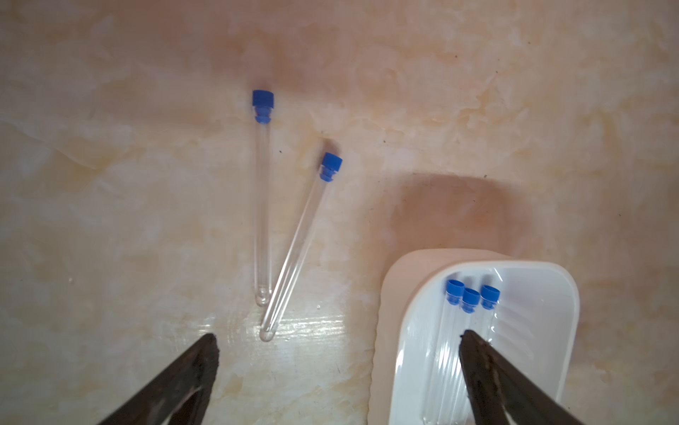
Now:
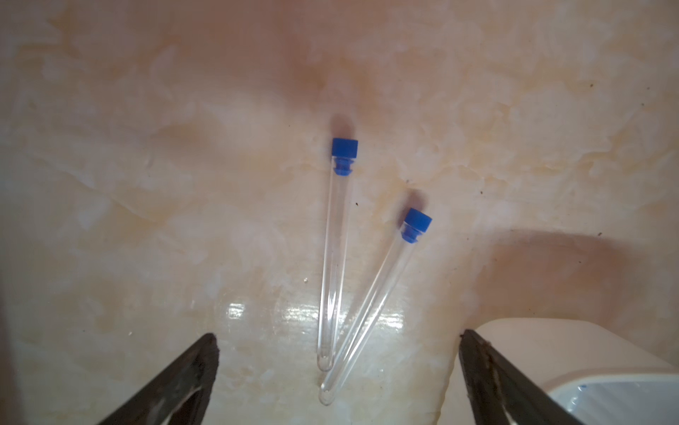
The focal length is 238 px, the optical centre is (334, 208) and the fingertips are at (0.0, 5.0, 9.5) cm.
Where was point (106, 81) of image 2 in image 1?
[49, 43]
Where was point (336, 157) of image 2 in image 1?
[256, 107]
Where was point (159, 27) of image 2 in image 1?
out of view
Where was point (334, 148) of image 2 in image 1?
[254, 99]
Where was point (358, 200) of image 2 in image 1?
[281, 148]
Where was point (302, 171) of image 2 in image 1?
[230, 123]
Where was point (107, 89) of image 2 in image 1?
[50, 49]
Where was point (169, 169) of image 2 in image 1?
[108, 121]
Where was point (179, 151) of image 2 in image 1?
[117, 105]
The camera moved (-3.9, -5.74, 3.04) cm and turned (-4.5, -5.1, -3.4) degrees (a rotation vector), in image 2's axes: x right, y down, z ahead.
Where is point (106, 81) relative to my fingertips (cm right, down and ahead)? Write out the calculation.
Match in image 1: (49, 43)
Lens distortion: small
With the camera's turn undone = (49, 43) rotated by (4.5, 5.1, 3.4) degrees = (91, 16)
Shift in y = 16 - 81 = -65 px
Pixels from centre = 16 - 208 = -192 px
Depth = (focal length * move down - pixels from centre * move ahead) / shift = (238 * (-5.74) - (-192) * 3.04) / (-65) = (-1366.12 - (-583.68)) / (-65) = -782.44 / (-65) = 12.0 cm
Right of the camera ≈ -11.6 cm
Down from the camera ≈ -6.0 cm
From the fingertips = (right, down, depth) - fingertips = (-11.6, -6.0, 12.0) - (0.0, 5.0, 9.5) = (-11.6, -11.0, 2.5) cm
Would closing now pinch that exact spot? no
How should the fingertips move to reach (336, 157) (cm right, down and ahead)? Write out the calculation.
Match in image 1: (256, 107)
Lens distortion: small
With the camera's turn undone = (256, 107) rotated by (4.5, 5.1, 3.4) degrees = (283, 83)
Shift in y = 83 - 157 = -74 px
Pixels from centre = 83 - 208 = -125 px
Depth = (focal length * move down - pixels from centre * move ahead) / shift = (238 * (-5.74) - (-125) * 3.04) / (-74) = (-1366.12 - (-380)) / (-74) = -986.12 / (-74) = 13.3 cm
Right of the camera ≈ 0.1 cm
Down from the camera ≈ -2.7 cm
From the fingertips = (right, down, depth) - fingertips = (0.1, -2.7, 13.3) - (0.0, 5.0, 9.5) = (0.1, -7.7, 3.8) cm
Would closing now pinch that exact spot? no
